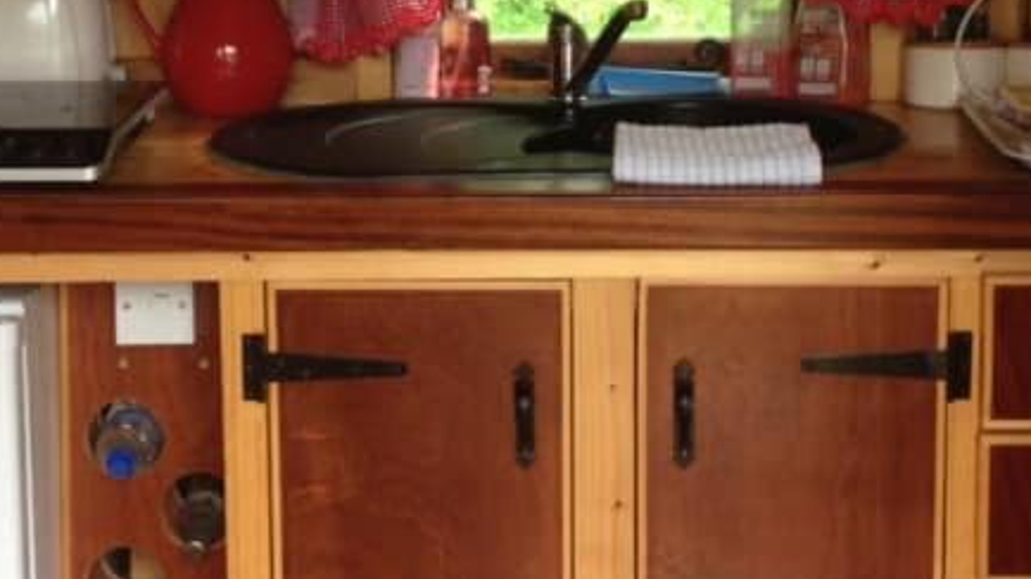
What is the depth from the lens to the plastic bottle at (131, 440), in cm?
233.0
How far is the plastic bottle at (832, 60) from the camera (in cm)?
254.7
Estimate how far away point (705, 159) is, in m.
2.066
